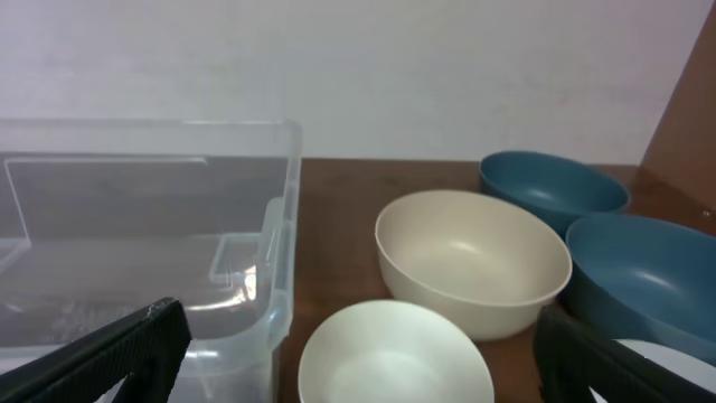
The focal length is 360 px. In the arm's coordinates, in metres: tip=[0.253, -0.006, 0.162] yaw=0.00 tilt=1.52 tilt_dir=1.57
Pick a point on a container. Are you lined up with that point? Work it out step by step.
Container: pixel (148, 205)
Going straight down, the gripper lands: below the picture
Error right in the picture ~ -0.218 m
Error up in the picture ~ 0.263 m
Picture right, in the arm's axes = (cos(yaw), sin(yaw)) = (cos(0.00), sin(0.00)) = (1.000, 0.000)
Picture up, in the arm's axes = (-sin(yaw), cos(yaw)) = (0.000, 1.000)
Move = error right * picture right + error up * picture up = -0.218 * (1.000, 0.000) + 0.263 * (0.000, 1.000) = (-0.218, 0.263) m
New position = tip + move = (0.253, -0.006) + (-0.218, 0.263) = (0.035, 0.257) m
Distance to move = sqrt((-0.218)**2 + 0.263**2) = 0.342 m
Lined up (within 0.02 m)? 0.342 >= 0.02, so no
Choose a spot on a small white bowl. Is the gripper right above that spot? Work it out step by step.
Small white bowl: pixel (388, 354)
Going straight down, the gripper lands: below the picture
Error right in the picture ~ 0.024 m
Error up in the picture ~ 0.120 m
Picture right, in the arm's axes = (cos(yaw), sin(yaw)) = (cos(0.00), sin(0.00)) = (1.000, 0.000)
Picture up, in the arm's axes = (-sin(yaw), cos(yaw)) = (0.000, 1.000)
Move = error right * picture right + error up * picture up = 0.024 * (1.000, 0.000) + 0.120 * (0.000, 1.000) = (0.024, 0.120) m
New position = tip + move = (0.253, -0.006) + (0.024, 0.120) = (0.277, 0.114) m
Distance to move = sqrt(0.024**2 + 0.120**2) = 0.122 m
Lined up (within 0.02 m)? 0.122 >= 0.02, so no
